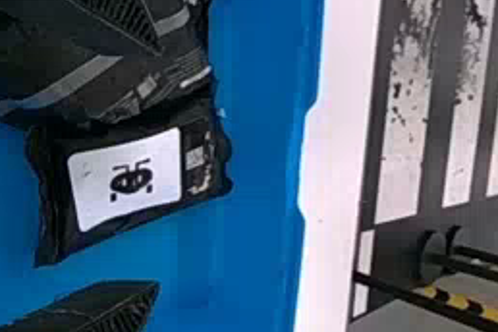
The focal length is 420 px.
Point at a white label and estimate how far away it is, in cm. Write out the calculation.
Location: (93, 193)
Edge pixels: (73, 194), (180, 167)
Span in pixels = √((180 − 73)² + (194 − 167)²) = 110 px
Real span ≈ 6.2 cm
Distance = focal length × real span ÷ span in pixels = 420 × 6.2 ÷ 110 = 23.7 cm
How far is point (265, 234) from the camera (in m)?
0.320
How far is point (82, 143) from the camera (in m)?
0.221
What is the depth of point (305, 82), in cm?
30.2
